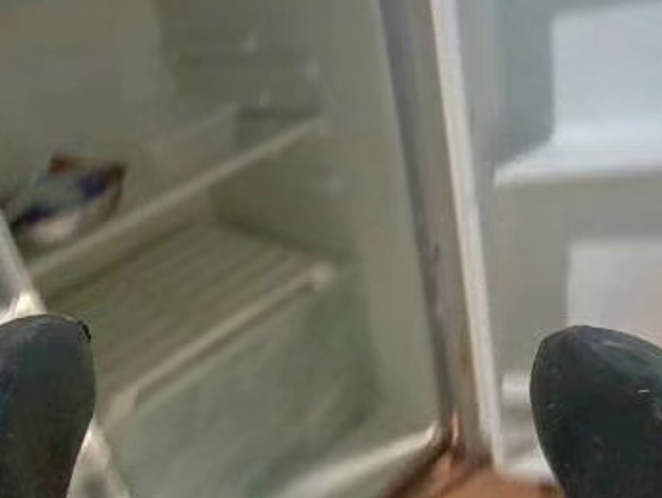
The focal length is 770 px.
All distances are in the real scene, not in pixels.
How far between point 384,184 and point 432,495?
14.64 inches

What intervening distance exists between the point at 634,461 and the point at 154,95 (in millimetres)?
879

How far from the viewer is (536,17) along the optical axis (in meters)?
0.627

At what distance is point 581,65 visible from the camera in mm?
639

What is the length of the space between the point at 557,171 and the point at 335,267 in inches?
10.91

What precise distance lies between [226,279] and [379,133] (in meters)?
0.229

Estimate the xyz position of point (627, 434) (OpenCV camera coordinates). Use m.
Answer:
(0.030, 0.019, 0.080)

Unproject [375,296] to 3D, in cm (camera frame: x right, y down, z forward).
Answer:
(4.8, 5.3, 85.2)

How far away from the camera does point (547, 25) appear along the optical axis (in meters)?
0.630

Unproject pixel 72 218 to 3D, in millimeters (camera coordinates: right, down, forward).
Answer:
(-209, -25, 607)

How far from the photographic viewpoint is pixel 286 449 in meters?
0.848

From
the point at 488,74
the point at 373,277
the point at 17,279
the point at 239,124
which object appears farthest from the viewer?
the point at 373,277

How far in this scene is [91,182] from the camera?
2.102ft

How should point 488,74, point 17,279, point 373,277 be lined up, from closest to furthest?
point 17,279 < point 488,74 < point 373,277

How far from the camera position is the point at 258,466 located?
819 millimetres

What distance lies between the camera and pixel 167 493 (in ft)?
2.383

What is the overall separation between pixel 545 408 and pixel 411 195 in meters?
0.656

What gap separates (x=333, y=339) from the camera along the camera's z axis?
0.857m

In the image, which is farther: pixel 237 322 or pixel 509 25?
pixel 237 322

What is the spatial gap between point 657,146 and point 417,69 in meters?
0.201

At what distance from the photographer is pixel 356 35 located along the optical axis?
2.314 ft

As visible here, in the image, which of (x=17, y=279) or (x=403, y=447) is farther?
(x=403, y=447)

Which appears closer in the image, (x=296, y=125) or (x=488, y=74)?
(x=488, y=74)
